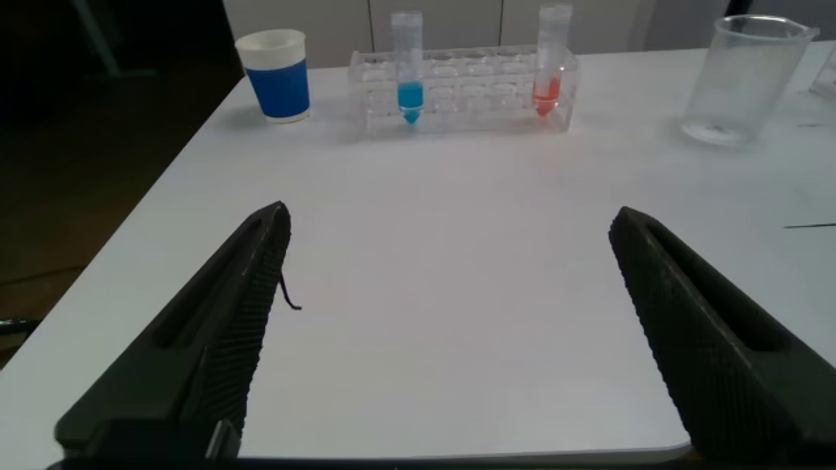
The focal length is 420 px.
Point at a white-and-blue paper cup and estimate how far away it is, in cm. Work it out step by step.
Location: (271, 50)
Edge pixels: (269, 30), (275, 121)
Apparent size = √((275 - 269)² + (121 - 30)²) = 91 px
Actual size ≈ 10.5 cm
Distance = focal length × actual size / apparent size = 420 × 10.5 / 91 = 48.5 cm
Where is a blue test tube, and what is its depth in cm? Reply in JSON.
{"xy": [408, 20], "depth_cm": 41.4}
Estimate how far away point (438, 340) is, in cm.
26.7
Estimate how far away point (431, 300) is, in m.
0.29
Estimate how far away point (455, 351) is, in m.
0.26
